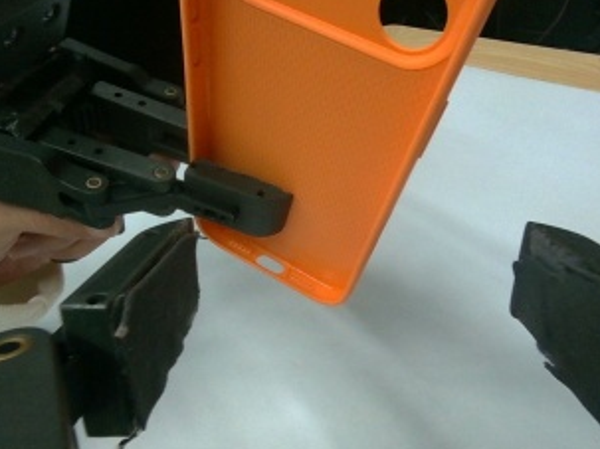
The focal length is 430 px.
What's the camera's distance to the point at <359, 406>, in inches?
9.0in.

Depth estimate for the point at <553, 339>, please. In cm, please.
7.9cm.

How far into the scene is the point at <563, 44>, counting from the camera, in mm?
1454mm.

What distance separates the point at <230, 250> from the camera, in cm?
18.8cm.

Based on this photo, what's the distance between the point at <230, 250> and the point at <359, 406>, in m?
0.113m.

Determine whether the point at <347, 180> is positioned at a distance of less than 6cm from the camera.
No.

